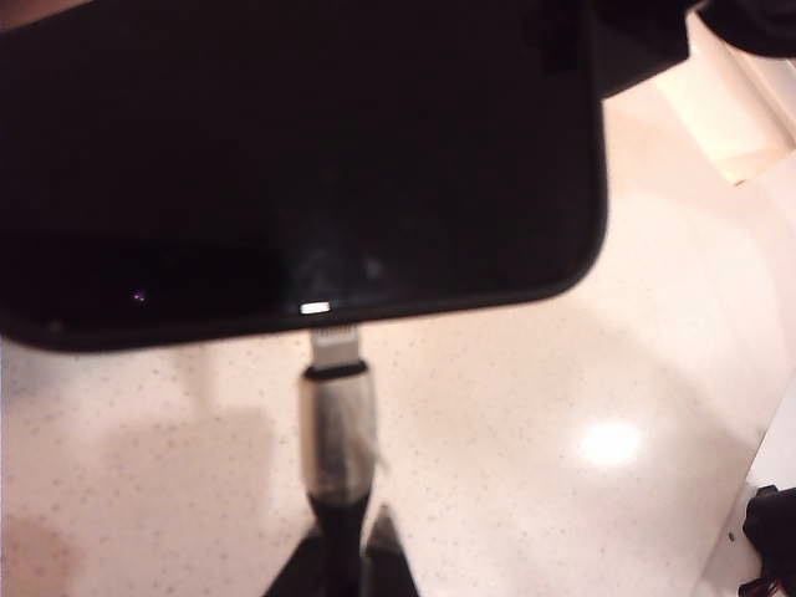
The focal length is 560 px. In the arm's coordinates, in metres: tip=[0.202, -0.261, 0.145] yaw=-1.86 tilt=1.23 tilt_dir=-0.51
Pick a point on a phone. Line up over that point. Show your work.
Phone: at (300, 163)
Going straight down, the gripper lands at: (231, 590)
Error right in the picture ≈ -0.033 m (measured in the arm's xy plane; from this camera angle, the point appears right of the landing spot)
Error up in the picture ≈ 0.023 m
Picture right, in the arm's axes = (cos(yaw), sin(yaw)) = (cos(-1.86), sin(-1.86)) = (-0.285, -0.958)
Picture up, in the arm's axes = (-sin(yaw), cos(yaw)) = (0.958, -0.285)
Move = error right · picture right + error up · picture up = -0.033 · (-0.285, -0.958) + 0.023 · (0.958, -0.285) = (0.031, 0.025) m
New position = tip + move = (0.202, -0.261) + (0.031, 0.025) = (0.233, -0.236) m
Length of the move = √(0.031² + 0.025²) = 0.040 m
Already lined up (within 0.02 m)? 0.040 ≥ 0.02, so no
